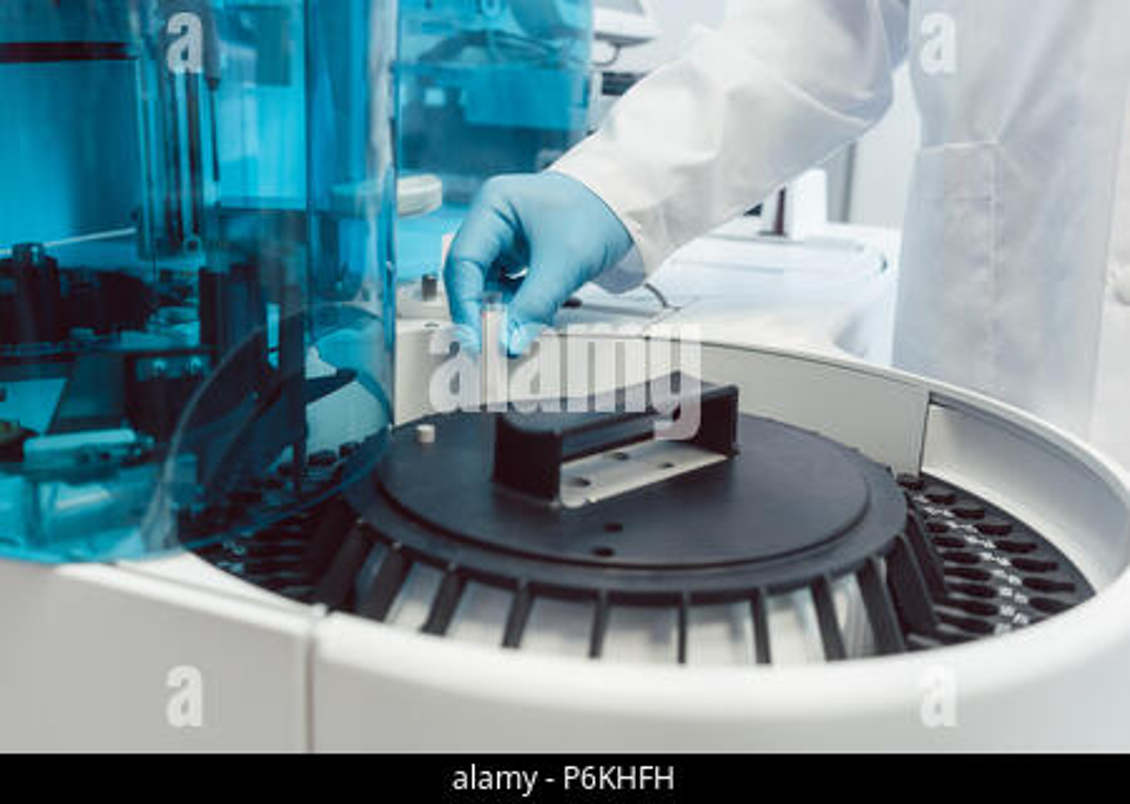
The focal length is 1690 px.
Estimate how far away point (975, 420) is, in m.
0.881
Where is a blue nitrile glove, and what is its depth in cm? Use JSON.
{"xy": [531, 247], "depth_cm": 119.0}
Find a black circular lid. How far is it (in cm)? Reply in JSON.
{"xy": [641, 528], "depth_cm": 70.5}
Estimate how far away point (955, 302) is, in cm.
131.8
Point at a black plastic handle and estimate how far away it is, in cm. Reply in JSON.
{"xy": [606, 430], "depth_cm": 75.7}
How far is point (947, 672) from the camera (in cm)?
59.7
